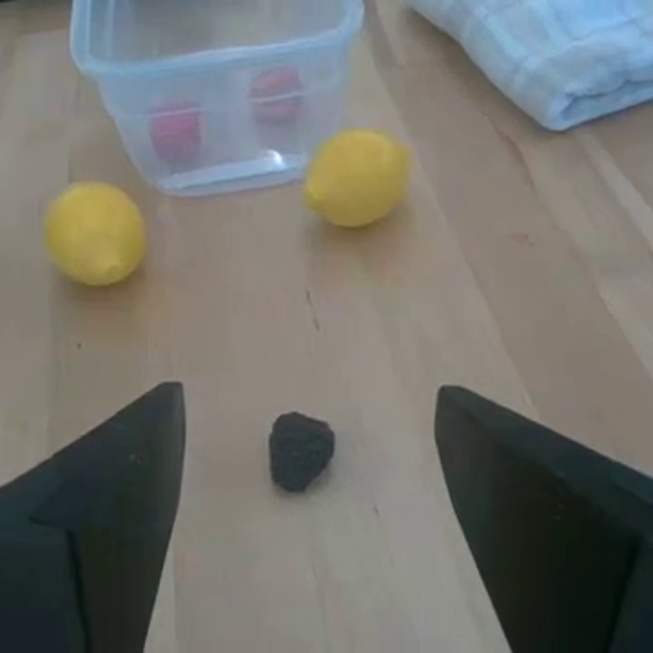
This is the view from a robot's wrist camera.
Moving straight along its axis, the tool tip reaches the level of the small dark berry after 0.08 m.
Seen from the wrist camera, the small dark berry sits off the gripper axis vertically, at 0.06 m down.
